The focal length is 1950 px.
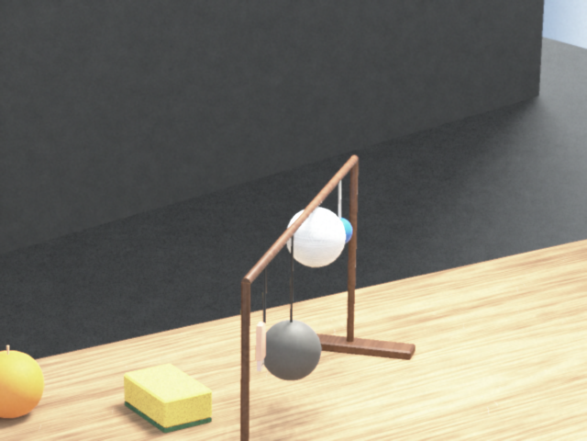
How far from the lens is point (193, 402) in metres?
2.181

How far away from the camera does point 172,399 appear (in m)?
2.165

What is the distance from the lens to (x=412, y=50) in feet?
21.455

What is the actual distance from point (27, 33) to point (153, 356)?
297.5 centimetres

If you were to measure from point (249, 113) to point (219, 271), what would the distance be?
2.940 ft

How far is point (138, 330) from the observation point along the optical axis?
478.5 cm

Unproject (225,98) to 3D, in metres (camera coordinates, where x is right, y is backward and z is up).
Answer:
(-0.207, -5.887, 0.368)

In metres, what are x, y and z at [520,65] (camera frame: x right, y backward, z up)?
(0.821, -7.044, 0.559)

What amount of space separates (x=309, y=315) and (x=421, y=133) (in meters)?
4.133

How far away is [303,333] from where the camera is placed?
209.9 centimetres

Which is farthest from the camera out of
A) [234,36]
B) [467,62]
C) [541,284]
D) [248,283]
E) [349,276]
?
[467,62]

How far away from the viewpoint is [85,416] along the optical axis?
221.3cm

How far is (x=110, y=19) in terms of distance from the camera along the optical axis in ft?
17.911

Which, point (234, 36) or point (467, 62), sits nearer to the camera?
point (234, 36)

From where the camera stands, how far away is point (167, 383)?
2207 millimetres

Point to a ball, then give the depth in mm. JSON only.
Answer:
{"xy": [292, 350], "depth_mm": 2090}

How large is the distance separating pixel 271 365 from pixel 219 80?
3.799 m

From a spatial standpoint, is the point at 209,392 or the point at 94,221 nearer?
the point at 209,392
